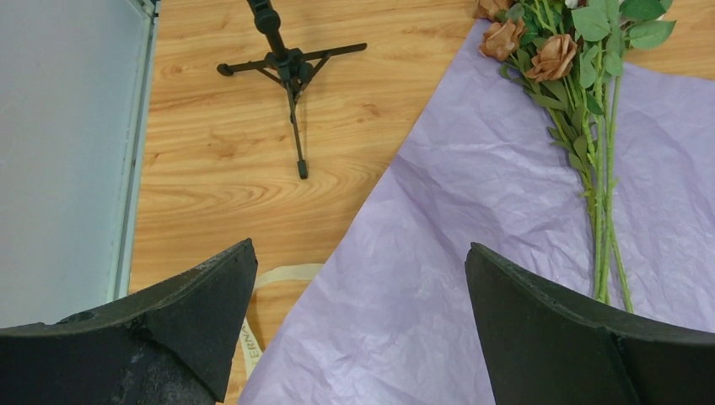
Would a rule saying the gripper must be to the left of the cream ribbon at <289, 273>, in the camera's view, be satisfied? No.
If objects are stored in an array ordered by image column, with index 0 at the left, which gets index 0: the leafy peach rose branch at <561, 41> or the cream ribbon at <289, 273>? The cream ribbon.
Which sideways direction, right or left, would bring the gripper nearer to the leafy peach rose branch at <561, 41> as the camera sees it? Right.
